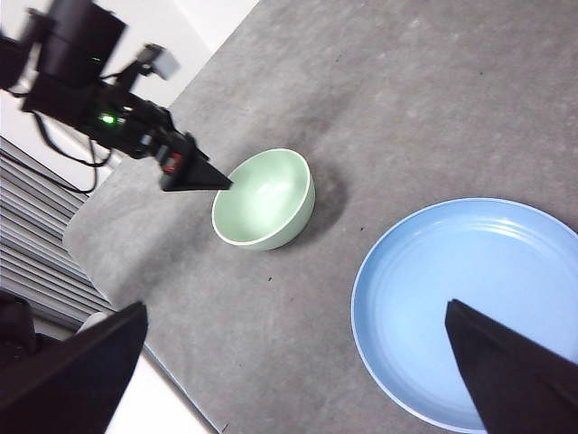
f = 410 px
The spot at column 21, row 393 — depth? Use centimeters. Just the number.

7.5

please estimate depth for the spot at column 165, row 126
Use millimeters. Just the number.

438

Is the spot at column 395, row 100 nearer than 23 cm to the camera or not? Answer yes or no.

no

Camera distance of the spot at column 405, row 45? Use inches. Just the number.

23.1

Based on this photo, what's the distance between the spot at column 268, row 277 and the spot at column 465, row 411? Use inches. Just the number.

9.7

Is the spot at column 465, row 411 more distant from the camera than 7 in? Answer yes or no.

yes

